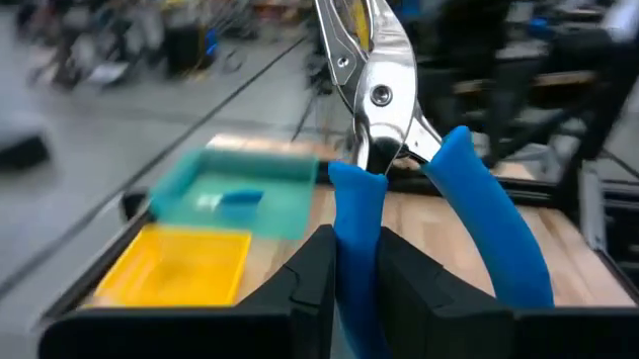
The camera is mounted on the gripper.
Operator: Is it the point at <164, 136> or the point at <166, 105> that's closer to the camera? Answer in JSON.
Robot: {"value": "point at <164, 136>"}
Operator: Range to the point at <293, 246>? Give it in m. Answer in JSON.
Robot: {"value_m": 0.56}
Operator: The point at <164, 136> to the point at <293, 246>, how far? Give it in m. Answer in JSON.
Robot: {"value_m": 2.70}
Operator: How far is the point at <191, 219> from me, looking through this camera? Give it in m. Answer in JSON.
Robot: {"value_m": 0.59}
